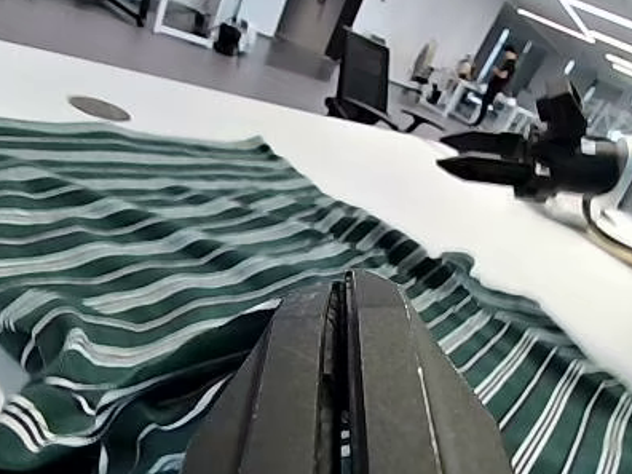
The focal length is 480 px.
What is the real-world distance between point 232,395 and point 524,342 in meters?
0.356

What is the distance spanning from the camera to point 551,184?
0.423m

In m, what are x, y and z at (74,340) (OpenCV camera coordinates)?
(-0.096, 0.041, 0.187)

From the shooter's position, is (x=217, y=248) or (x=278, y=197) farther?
(x=278, y=197)

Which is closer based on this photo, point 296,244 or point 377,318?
point 377,318

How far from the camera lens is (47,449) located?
0.120m

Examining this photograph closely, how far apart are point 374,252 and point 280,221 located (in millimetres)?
83

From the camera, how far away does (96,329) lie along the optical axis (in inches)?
8.03

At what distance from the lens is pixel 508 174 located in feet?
1.405

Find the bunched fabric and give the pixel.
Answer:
(50, 444)

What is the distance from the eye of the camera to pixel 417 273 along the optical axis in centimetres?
39.9

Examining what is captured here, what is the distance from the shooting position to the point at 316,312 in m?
0.079

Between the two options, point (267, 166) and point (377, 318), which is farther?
point (267, 166)

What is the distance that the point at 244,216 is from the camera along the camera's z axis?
0.384 metres

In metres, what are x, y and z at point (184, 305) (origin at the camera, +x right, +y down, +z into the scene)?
(-0.069, 0.036, 0.250)

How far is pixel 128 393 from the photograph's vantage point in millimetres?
135

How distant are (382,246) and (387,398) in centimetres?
35.7

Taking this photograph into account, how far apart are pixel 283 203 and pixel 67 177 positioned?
177mm
